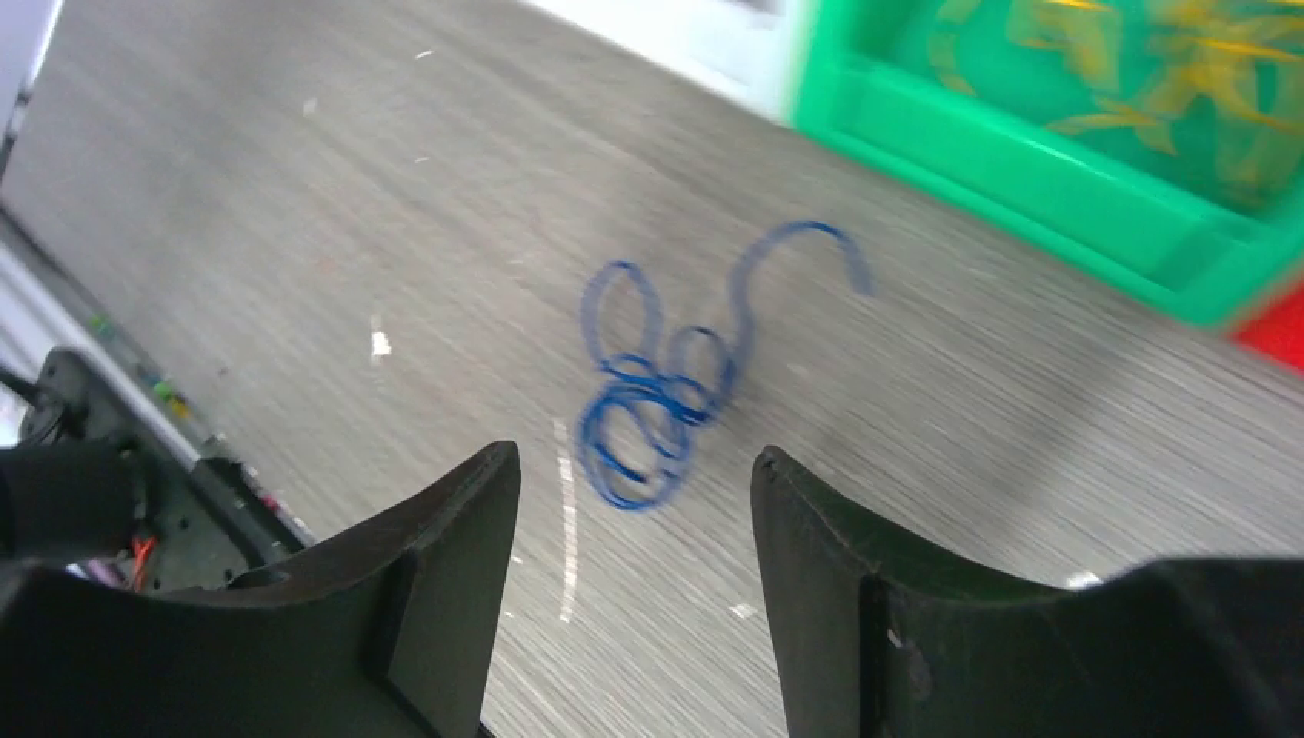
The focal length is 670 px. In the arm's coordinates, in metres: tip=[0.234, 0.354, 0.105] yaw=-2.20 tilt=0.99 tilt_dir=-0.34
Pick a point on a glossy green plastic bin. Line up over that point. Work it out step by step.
Glossy green plastic bin: pixel (1115, 203)
Going straight down, the gripper lands at: (736, 441)
Offset right in the picture ~ 0.104 m
Offset up in the picture ~ 0.060 m
Picture right, in the arm's axes = (cos(yaw), sin(yaw)) = (cos(-2.20), sin(-2.20)) = (-0.589, -0.808)
Picture up, in the arm's axes = (-sin(yaw), cos(yaw)) = (0.808, -0.589)
Move = offset right * picture right + offset up * picture up = 0.104 * (-0.589, -0.808) + 0.060 * (0.808, -0.589) = (-0.013, -0.119) m
Target = tip + move = (0.234, 0.354) + (-0.013, -0.119) = (0.221, 0.235) m
Distance to move = sqrt((-0.013)**2 + (-0.119)**2) = 0.120 m
Lined up already (within 0.02 m)? 0.120 >= 0.02, so no
